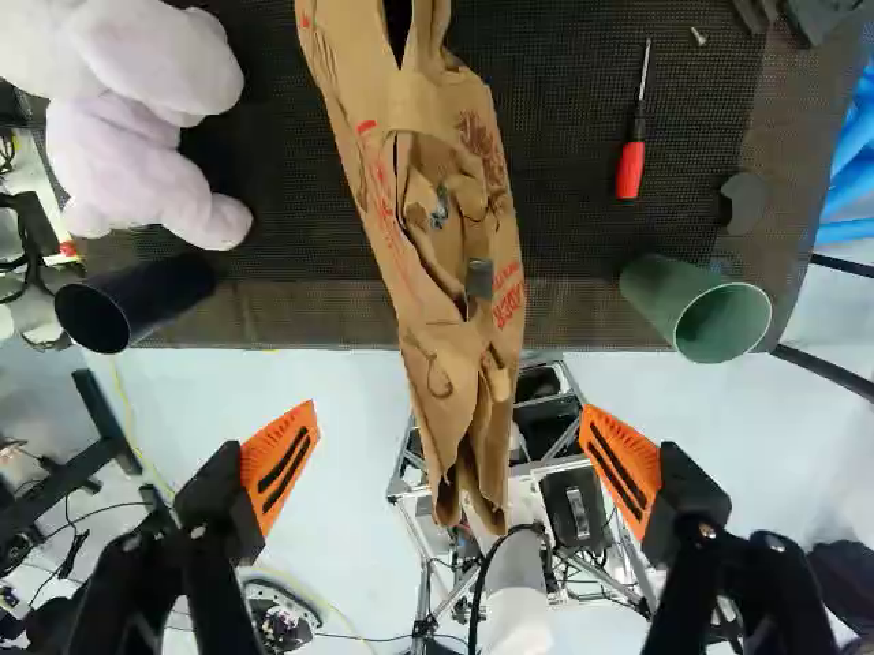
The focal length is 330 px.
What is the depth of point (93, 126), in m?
0.292
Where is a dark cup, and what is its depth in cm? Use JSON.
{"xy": [134, 302], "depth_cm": 36.2}
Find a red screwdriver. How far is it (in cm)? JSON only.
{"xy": [630, 167], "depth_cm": 38.4}
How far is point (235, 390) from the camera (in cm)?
138.8
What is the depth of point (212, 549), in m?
0.098
